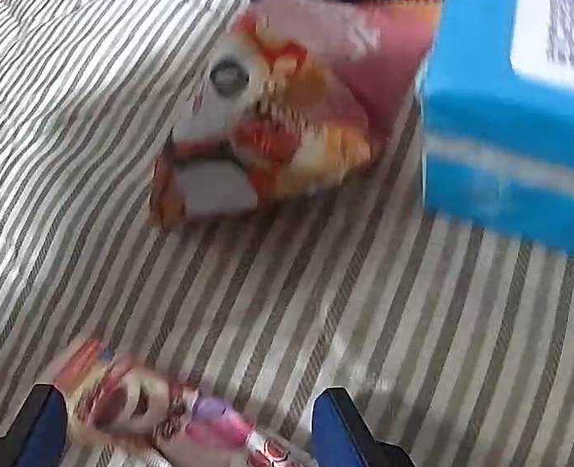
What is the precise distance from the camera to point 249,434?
12.6cm

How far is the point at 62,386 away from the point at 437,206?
126 millimetres

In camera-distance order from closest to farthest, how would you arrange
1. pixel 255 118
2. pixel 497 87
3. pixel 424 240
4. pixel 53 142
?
pixel 497 87, pixel 255 118, pixel 424 240, pixel 53 142

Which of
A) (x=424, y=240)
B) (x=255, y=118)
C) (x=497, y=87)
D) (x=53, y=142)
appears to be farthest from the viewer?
(x=53, y=142)

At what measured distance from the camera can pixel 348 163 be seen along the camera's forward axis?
12.7 cm

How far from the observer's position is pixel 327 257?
151 millimetres

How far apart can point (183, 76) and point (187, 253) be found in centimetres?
8.5

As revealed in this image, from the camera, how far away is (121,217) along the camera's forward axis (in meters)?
0.175

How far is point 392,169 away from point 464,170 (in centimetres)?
3.9

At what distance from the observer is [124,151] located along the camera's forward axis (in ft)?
0.636

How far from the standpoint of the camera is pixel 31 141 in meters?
0.211

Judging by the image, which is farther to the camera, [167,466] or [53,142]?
[53,142]

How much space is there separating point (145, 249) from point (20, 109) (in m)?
0.127

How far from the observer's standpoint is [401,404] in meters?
0.128

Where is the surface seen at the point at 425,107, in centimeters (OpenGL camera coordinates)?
(3.2, 2.8, -11.0)

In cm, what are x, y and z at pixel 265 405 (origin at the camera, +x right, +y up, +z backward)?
(-0.5, -4.8, -13.5)

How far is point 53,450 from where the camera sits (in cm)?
9.4

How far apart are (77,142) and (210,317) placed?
108mm

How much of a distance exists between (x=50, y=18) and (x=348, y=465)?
28.9 centimetres

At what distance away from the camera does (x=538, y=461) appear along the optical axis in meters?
0.112

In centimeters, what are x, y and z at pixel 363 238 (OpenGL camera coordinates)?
(2.3, -0.1, -15.2)

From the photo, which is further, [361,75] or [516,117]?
[361,75]
